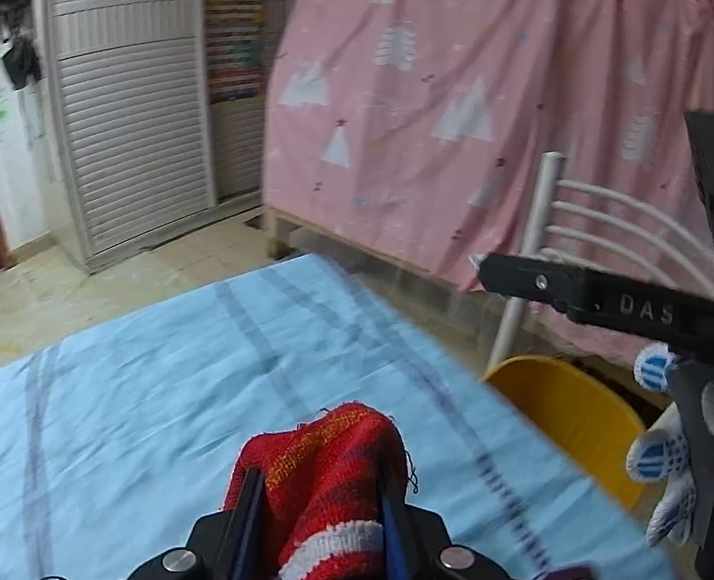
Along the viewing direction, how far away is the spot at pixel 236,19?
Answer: 1.86 metres
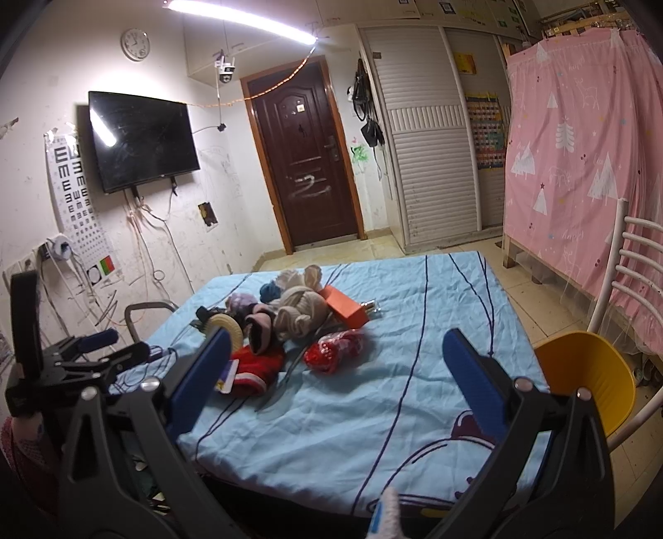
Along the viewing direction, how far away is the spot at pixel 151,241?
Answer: 1.13 metres
